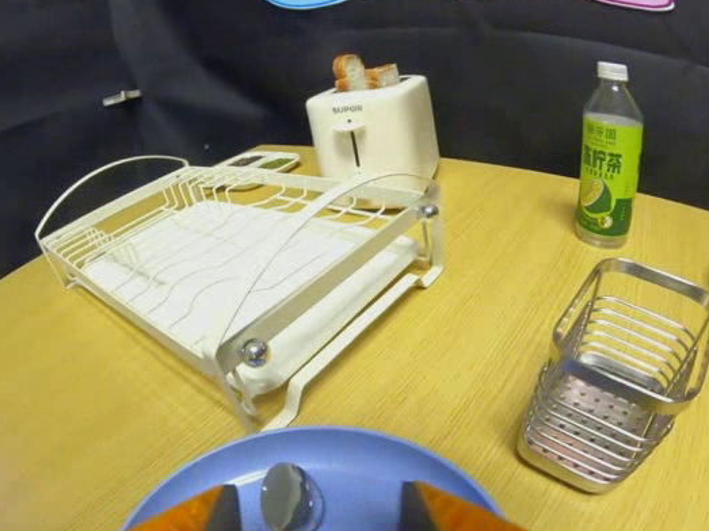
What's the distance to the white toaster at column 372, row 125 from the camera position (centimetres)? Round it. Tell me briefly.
46 cm.
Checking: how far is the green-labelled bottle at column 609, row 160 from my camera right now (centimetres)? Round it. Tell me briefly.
36 cm or so.
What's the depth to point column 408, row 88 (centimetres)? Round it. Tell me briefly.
46 cm or so.
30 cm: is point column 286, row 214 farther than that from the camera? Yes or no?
yes
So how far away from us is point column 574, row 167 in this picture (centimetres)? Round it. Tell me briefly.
Roughly 64 cm from the viewpoint.
